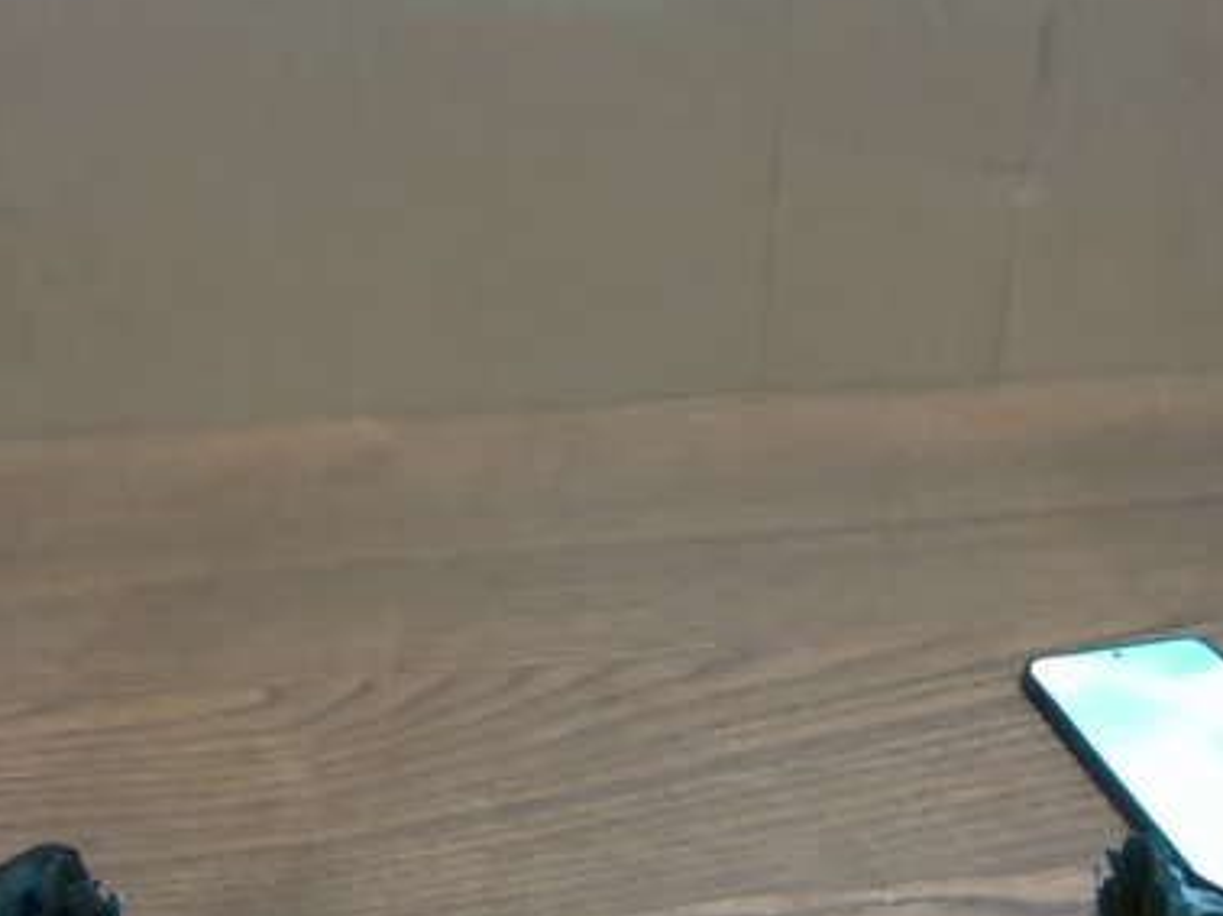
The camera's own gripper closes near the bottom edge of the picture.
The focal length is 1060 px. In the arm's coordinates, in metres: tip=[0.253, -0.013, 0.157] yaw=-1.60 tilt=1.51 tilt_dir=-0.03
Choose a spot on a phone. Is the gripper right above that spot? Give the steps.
Phone: pixel (1211, 768)
Going straight down, the gripper lands: below the picture
Offset right in the picture ~ 0.193 m
Offset up in the picture ~ 0.189 m
Picture right, in the arm's axes = (cos(yaw), sin(yaw)) = (cos(-1.60), sin(-1.60)) = (-0.029, -1.000)
Picture up, in the arm's axes = (-sin(yaw), cos(yaw)) = (1.000, -0.029)
Move = offset right * picture right + offset up * picture up = 0.193 * (-0.029, -1.000) + 0.189 * (1.000, -0.029) = (0.183, -0.198) m
New position = tip + move = (0.253, -0.013) + (0.183, -0.198) = (0.436, -0.211) m
Distance to move = sqrt(0.183**2 + (-0.198)**2) = 0.270 m
Lined up (within 0.02 m)? 0.270 >= 0.02, so no
